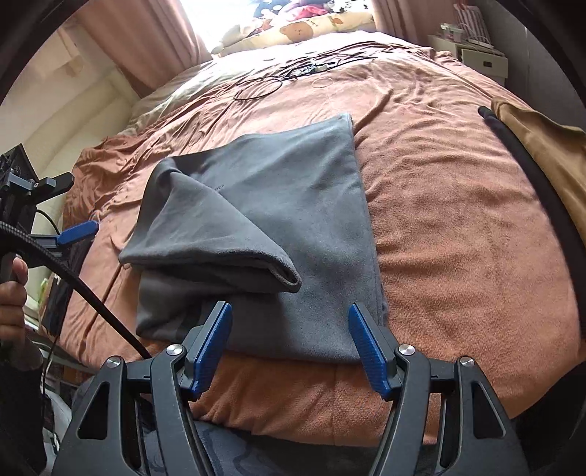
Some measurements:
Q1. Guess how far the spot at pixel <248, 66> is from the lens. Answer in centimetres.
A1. around 94.1 centimetres

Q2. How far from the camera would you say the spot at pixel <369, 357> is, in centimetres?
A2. around 9.5 centimetres

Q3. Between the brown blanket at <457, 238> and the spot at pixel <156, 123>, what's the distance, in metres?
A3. around 1.300 metres

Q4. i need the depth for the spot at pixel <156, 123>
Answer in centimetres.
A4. around 92.1 centimetres

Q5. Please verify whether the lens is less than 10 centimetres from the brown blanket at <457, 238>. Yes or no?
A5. no

